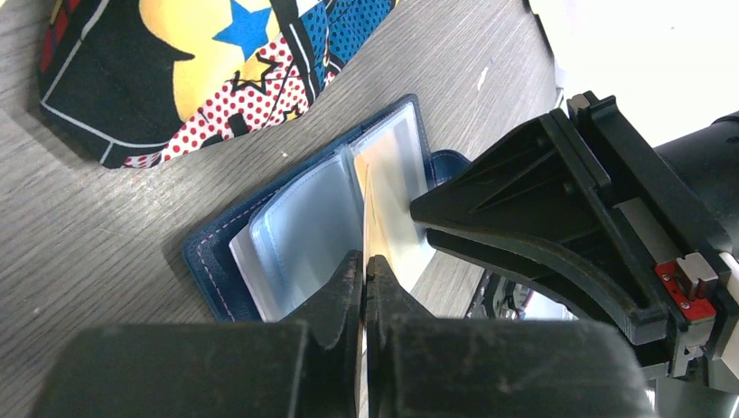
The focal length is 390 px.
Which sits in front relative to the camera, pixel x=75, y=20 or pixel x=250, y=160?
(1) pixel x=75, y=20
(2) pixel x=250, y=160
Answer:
1
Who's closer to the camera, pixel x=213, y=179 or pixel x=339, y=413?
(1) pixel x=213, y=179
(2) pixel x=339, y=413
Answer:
2
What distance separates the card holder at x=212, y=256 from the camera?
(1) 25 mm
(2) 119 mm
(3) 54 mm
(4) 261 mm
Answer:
2
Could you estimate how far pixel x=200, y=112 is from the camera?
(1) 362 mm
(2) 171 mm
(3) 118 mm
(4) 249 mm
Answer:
3
